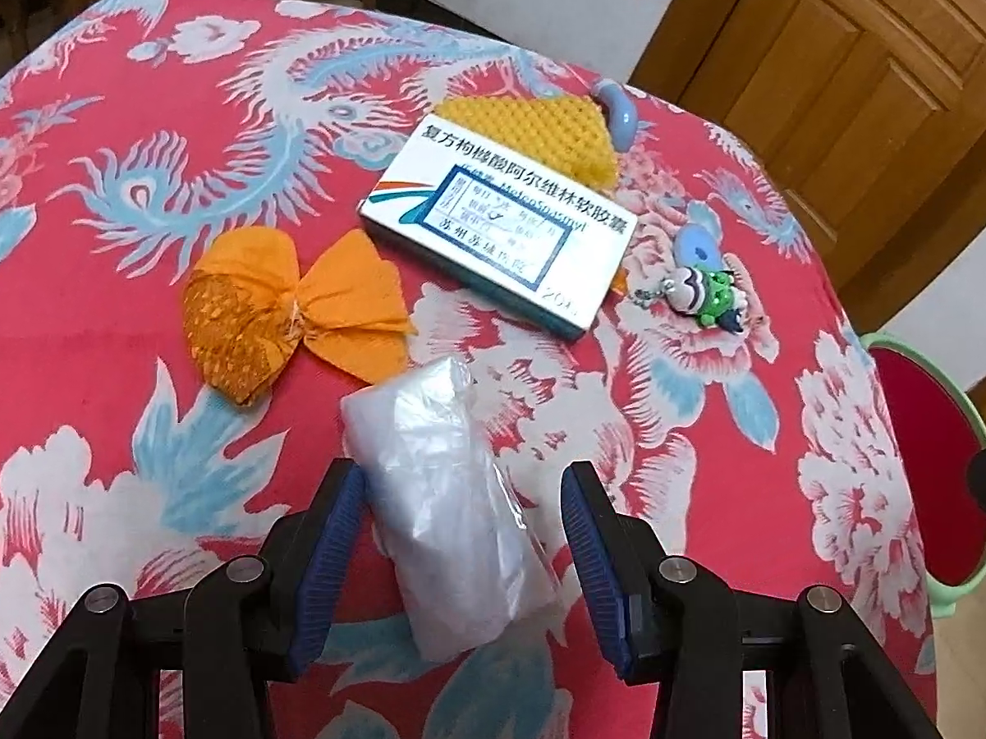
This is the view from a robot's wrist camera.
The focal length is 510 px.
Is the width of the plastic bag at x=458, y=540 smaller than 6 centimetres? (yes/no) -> yes
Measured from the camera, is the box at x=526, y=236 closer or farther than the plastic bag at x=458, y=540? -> farther
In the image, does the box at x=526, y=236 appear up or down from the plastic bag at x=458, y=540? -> up
